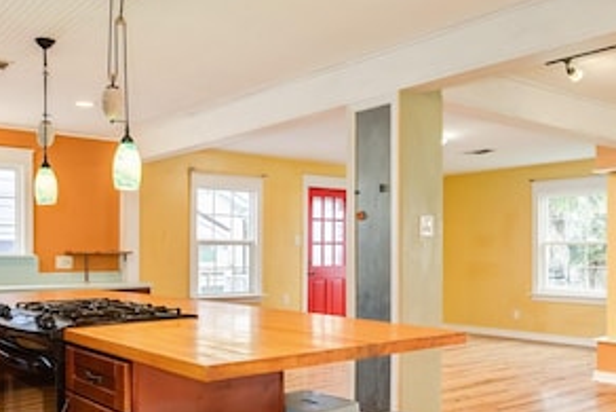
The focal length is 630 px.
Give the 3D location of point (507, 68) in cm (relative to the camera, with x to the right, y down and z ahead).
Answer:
(101, -71, 364)

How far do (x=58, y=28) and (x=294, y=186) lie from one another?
5.10 meters

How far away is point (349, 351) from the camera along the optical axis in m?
1.78

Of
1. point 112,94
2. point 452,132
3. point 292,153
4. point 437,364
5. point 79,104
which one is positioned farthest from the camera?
point 292,153

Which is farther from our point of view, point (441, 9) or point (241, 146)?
point (241, 146)

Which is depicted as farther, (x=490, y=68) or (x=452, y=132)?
(x=452, y=132)

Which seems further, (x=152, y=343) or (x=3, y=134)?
(x=3, y=134)

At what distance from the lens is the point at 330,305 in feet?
28.5

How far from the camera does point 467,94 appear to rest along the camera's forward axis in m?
4.41

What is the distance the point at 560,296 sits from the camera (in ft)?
28.5

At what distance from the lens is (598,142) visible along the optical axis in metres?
5.78

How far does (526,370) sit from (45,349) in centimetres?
561

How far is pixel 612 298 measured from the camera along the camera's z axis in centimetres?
647

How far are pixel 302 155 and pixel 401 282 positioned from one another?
426cm

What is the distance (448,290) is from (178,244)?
4.63 metres

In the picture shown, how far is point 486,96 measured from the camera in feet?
14.9

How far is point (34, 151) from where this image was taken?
5747 millimetres

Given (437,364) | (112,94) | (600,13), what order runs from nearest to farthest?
(112,94)
(600,13)
(437,364)

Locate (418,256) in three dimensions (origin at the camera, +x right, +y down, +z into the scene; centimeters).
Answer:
(64, 32, 399)

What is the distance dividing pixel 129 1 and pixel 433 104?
6.43ft

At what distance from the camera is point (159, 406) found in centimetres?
183

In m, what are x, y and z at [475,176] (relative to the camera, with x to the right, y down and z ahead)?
(2.30, -0.38, 9.66)

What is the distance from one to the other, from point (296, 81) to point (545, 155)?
458 centimetres
